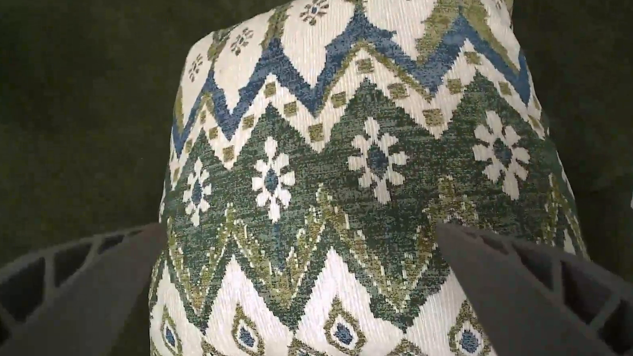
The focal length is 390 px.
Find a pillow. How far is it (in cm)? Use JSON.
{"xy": [368, 112], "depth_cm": 28.2}
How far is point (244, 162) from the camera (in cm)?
31.8
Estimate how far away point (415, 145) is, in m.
0.26
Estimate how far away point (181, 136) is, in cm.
39.6
